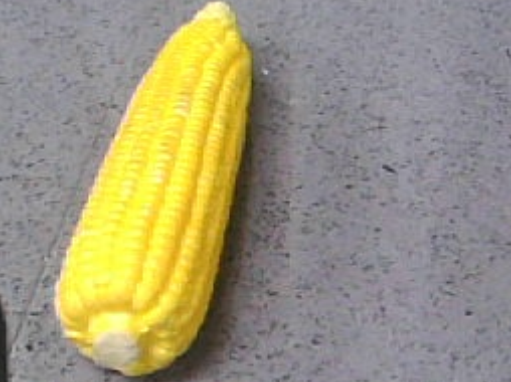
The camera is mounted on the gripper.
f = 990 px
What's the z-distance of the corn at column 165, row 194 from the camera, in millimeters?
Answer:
327 millimeters
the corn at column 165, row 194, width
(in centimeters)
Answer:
4.6 centimeters
